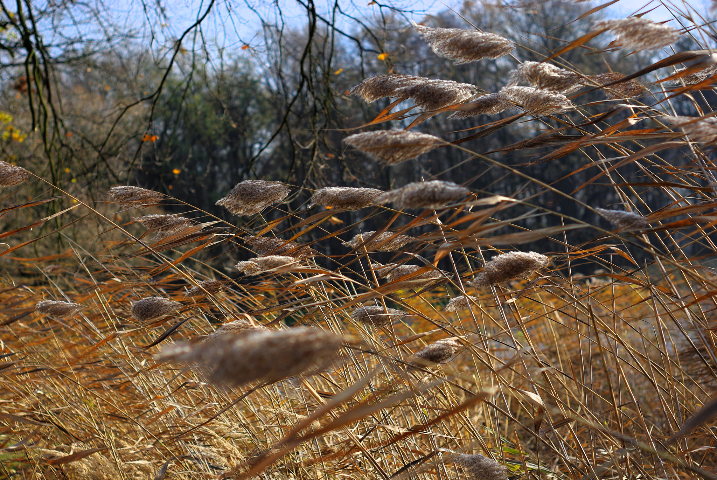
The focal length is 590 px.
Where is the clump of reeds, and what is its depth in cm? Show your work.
Position in the image: (258, 354)
Opposite edges: (158, 360), (340, 347)
Size in pixels = sqrt((340 - 158)^2 + (360 - 347)^2) = 182 px
Real size: about 23.0 cm
Depth = focal length * real size / size in pixels = 590 * 23.0 / 182 = 74.6 cm
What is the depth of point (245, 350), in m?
0.722
